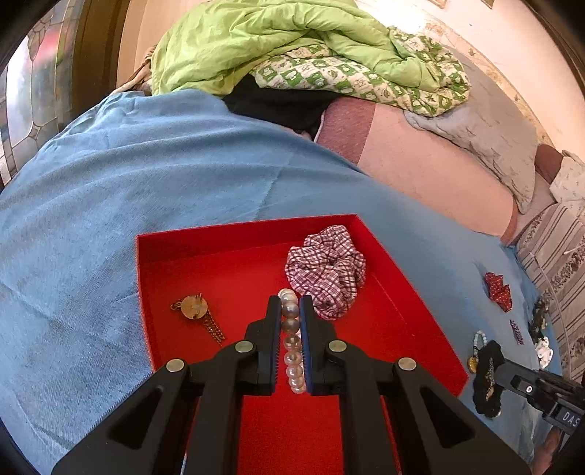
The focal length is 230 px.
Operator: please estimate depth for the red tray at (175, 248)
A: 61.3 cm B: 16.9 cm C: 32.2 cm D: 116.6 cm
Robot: B: 16.9 cm
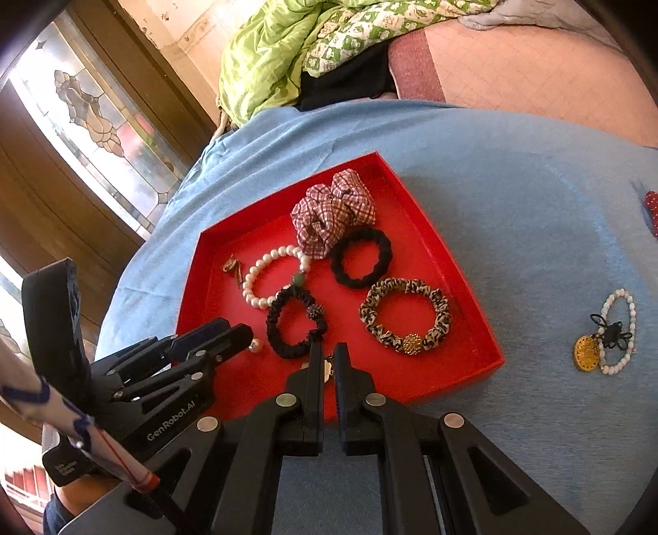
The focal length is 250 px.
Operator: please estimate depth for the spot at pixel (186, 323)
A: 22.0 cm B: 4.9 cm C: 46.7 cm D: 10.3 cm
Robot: A: 22.0 cm
